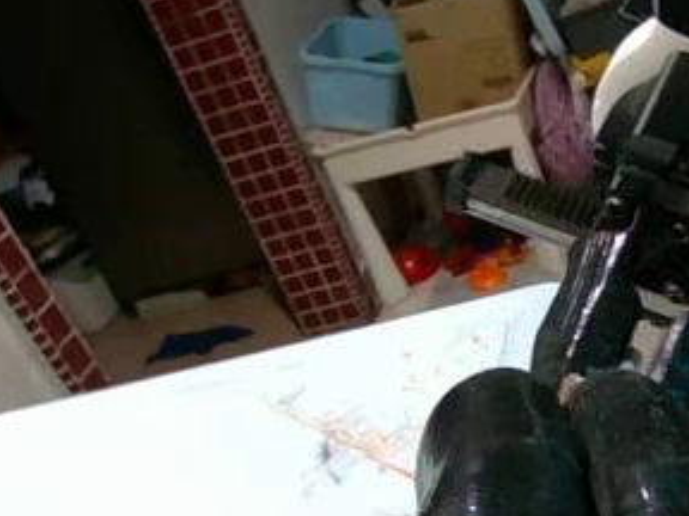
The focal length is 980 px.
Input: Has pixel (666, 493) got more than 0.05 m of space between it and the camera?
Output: Yes.
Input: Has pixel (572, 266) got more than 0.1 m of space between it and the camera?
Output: Yes.
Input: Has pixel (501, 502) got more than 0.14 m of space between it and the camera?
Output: No.
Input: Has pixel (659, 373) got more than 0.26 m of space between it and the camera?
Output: No.
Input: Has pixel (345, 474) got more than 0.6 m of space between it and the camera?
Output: No.
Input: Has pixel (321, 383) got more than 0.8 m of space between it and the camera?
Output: No.
